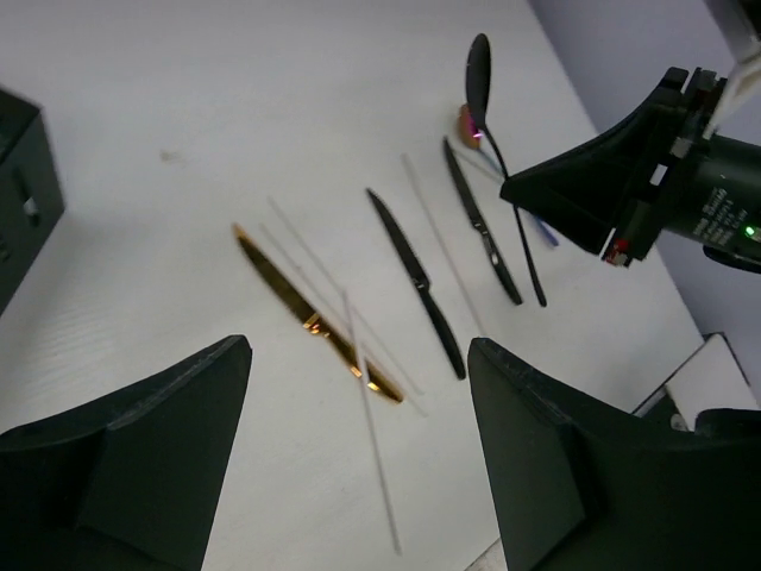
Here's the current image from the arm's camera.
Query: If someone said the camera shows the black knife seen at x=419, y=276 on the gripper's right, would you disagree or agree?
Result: agree
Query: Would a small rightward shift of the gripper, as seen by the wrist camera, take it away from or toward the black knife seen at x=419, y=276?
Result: toward
